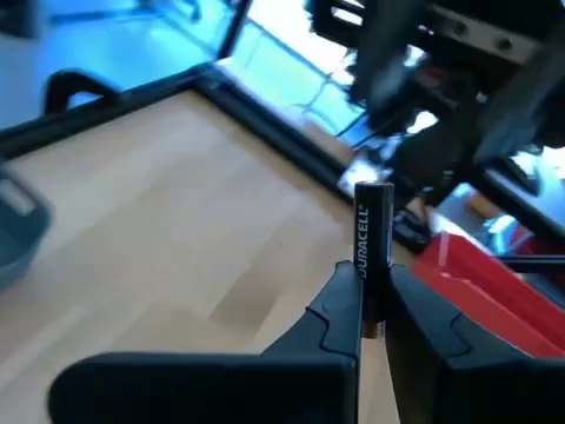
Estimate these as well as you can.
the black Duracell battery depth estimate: 9.8 centimetres
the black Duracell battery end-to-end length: 4.0 centimetres
